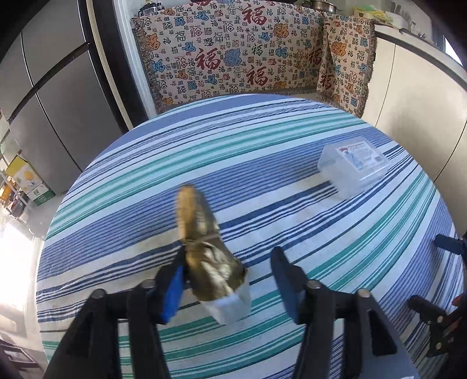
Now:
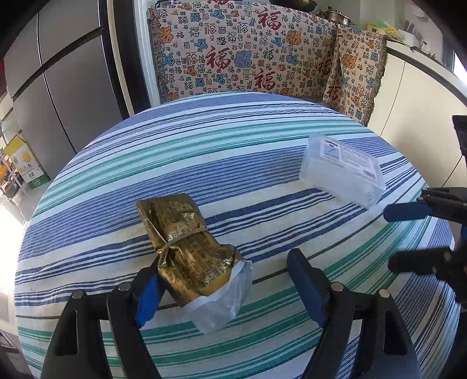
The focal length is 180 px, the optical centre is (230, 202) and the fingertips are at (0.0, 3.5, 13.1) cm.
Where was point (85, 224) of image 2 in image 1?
[97, 244]
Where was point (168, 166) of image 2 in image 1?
[168, 181]
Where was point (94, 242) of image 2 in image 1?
[108, 259]
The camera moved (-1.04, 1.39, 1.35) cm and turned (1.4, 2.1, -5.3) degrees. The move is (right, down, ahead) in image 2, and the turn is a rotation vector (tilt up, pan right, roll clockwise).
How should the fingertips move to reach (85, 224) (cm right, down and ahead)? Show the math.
Match in image 1: (97, 244)
Lens distortion: too large to triangulate
Depth by eye ≈ 14.2 cm
Right of the camera ≈ -15.2 cm
Down from the camera ≈ 2.3 cm
From the fingertips = (right, down, depth) - fingertips = (-15.2, 2.3, 14.2) - (0.0, 3.5, 13.1) = (-15.2, -1.2, 1.1) cm
Would closing now pinch that exact spot? no
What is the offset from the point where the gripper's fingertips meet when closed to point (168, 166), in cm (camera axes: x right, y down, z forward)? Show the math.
Match in image 1: (168, 181)
Lens distortion: too large to triangulate
Depth by eye ≈ 19.3 cm
Right of the camera ≈ -7.1 cm
Down from the camera ≈ -4.2 cm
From the fingertips = (right, down, depth) - fingertips = (-7.1, -4.2, 19.3) - (0.0, 3.5, 13.1) = (-7.1, -7.7, 6.2) cm
Would closing now pinch that exact spot? no
